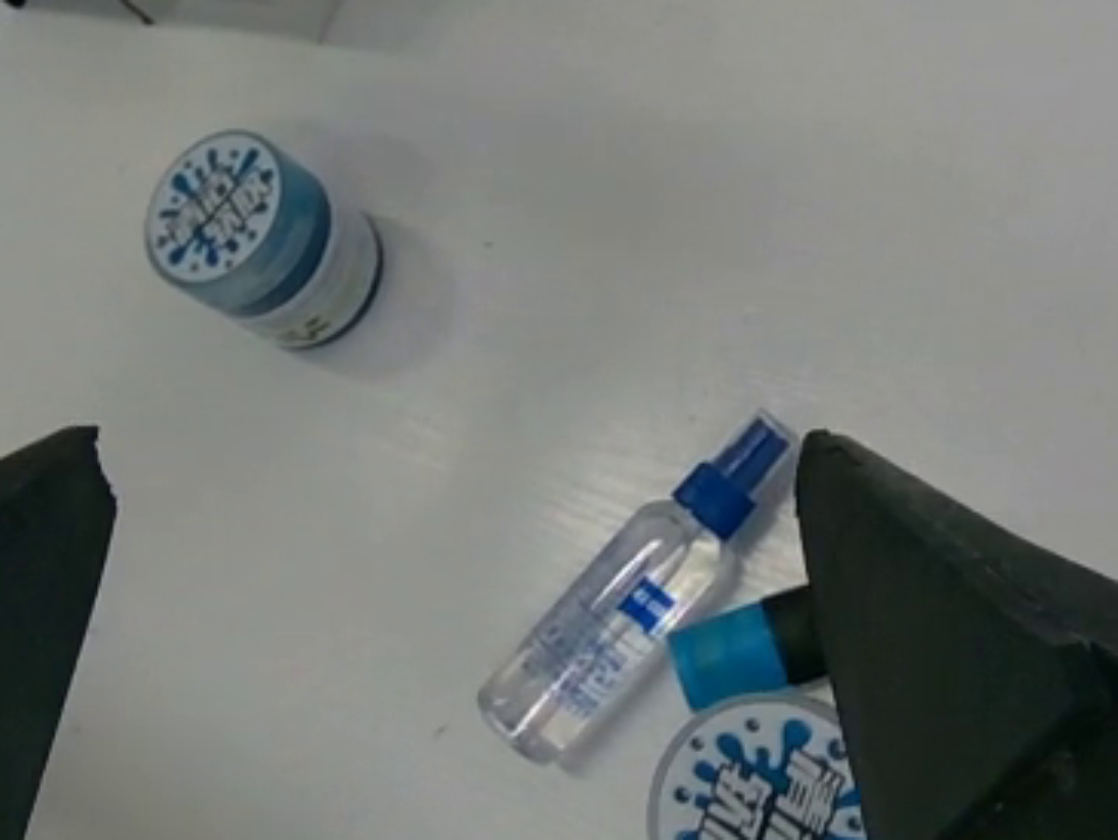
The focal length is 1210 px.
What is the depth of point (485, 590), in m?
0.416
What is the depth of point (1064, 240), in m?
0.373
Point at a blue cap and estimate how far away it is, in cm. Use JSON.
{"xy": [718, 492], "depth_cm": 36.9}
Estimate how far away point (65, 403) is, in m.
0.531
